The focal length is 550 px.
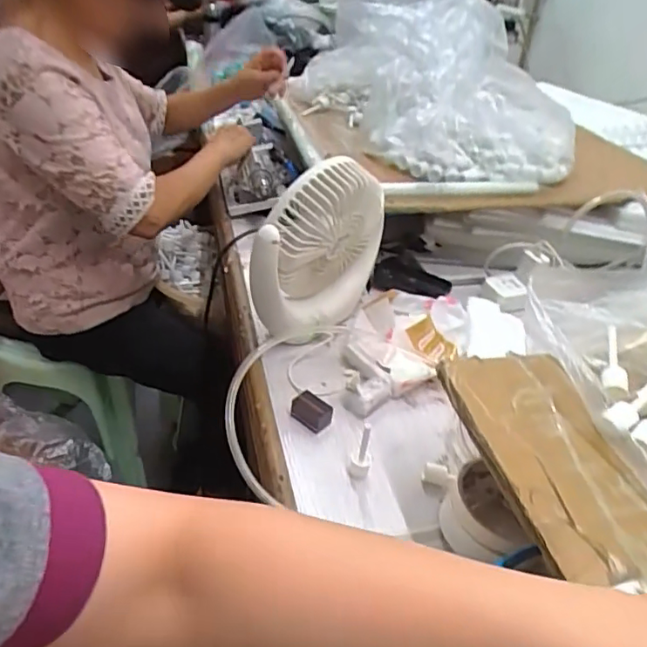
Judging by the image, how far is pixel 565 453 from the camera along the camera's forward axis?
38.5 cm

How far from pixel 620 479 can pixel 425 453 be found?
0.211 m

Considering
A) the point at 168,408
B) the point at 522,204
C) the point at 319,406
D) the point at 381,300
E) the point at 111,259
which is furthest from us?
the point at 168,408

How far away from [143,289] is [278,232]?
20.07 inches

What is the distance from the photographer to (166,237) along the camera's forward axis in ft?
3.566

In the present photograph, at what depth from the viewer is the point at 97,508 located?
228 mm

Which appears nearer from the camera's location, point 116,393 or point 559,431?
point 559,431

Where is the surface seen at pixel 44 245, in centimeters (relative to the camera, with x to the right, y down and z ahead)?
(-43.8, -12.2, 86.0)

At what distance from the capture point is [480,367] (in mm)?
459

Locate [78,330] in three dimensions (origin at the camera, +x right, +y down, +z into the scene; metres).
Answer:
(-0.416, 0.013, 0.933)

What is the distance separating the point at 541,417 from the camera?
0.414m

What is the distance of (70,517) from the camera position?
225 millimetres

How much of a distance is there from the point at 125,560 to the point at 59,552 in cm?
3.1

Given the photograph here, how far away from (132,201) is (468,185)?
18.76 inches

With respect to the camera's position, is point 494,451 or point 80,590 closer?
point 80,590

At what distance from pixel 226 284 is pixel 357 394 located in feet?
1.131

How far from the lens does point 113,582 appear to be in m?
0.242

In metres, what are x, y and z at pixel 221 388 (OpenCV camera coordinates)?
(-0.181, 0.115, 0.970)

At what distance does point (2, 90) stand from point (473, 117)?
659 millimetres

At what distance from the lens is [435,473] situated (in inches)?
20.58

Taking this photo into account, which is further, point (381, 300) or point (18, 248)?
point (18, 248)

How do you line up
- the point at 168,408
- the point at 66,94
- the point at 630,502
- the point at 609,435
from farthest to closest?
the point at 168,408, the point at 66,94, the point at 609,435, the point at 630,502

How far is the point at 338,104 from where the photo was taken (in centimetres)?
111.3
